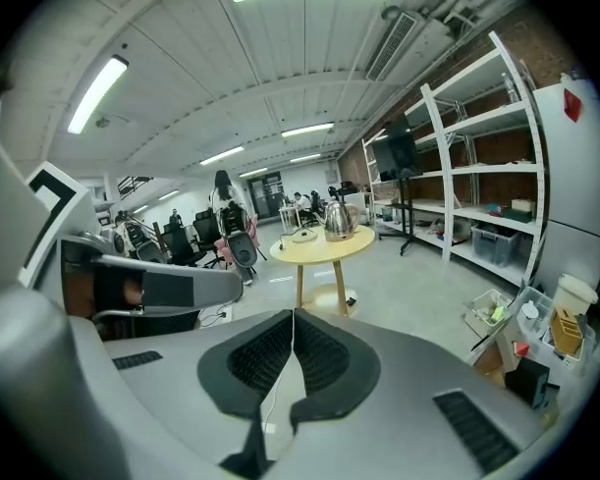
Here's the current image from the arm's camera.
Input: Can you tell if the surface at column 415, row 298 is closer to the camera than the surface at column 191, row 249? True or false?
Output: True
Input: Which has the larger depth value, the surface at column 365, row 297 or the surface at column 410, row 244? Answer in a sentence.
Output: The surface at column 410, row 244 is the more distant one.
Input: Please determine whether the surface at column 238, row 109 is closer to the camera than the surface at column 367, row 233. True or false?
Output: False
